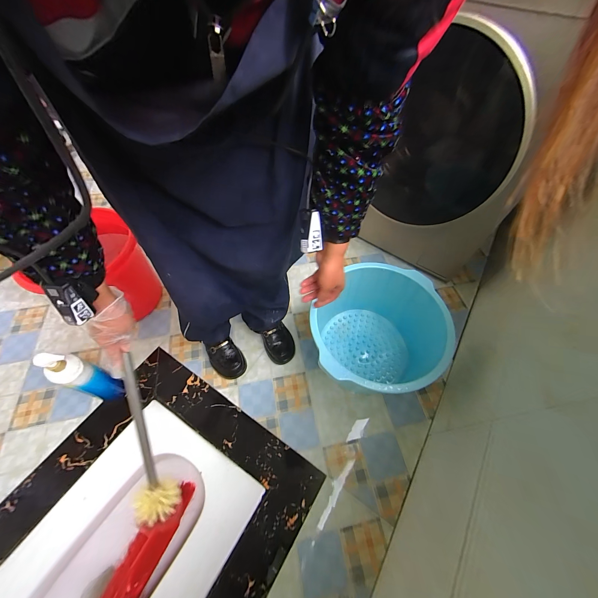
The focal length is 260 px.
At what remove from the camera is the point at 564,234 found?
688 millimetres

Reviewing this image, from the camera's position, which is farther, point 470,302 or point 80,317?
point 470,302

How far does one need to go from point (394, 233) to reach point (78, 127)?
40.94 inches

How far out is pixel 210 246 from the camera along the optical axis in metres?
0.500

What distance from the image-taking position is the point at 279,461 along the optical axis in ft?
2.262

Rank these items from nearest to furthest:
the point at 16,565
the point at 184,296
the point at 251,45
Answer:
1. the point at 251,45
2. the point at 184,296
3. the point at 16,565

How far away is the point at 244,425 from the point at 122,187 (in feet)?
2.122

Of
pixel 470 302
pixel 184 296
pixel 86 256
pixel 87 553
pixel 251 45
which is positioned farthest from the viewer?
pixel 470 302

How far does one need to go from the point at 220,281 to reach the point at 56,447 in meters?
0.676

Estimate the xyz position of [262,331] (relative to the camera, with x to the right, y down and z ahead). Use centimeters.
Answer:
(-11.1, 9.8, 79.8)

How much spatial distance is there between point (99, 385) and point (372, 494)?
753 millimetres

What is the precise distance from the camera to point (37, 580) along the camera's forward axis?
57.5 cm

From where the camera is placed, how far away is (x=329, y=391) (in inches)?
30.87

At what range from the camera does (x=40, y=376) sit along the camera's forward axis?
0.811 metres

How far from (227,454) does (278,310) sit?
414mm

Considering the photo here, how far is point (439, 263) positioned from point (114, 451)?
115.4 cm

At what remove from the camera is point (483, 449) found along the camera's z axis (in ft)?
1.596

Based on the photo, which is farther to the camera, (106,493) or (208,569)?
(106,493)

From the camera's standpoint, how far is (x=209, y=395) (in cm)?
77.8

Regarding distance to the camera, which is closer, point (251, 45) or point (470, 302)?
point (251, 45)

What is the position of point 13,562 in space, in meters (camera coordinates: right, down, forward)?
(-0.638, 0.589, 0.581)

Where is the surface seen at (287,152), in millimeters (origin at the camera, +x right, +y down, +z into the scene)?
(-19, -234, 415)

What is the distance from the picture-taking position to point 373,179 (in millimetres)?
376
